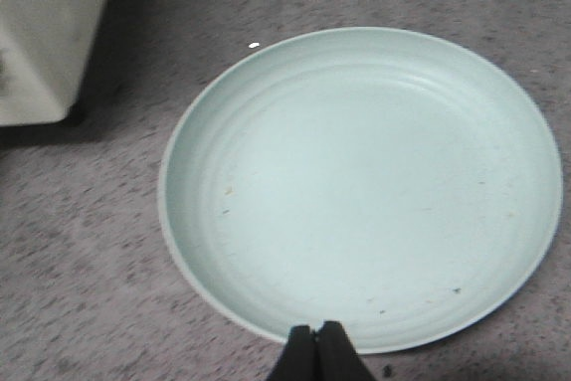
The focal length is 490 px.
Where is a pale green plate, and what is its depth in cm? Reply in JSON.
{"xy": [361, 178], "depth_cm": 27.8}
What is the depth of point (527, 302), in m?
0.240
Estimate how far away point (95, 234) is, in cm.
27.1
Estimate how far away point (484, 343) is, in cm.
23.1
